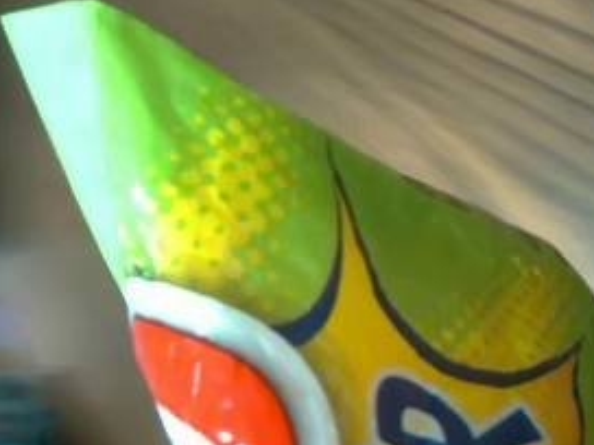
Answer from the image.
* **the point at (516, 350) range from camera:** 2.5 inches
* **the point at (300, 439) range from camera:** 2.2 inches
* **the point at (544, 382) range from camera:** 2.5 inches
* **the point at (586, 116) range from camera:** 6.1 inches
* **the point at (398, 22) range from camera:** 8.1 inches
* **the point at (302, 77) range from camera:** 10.0 inches
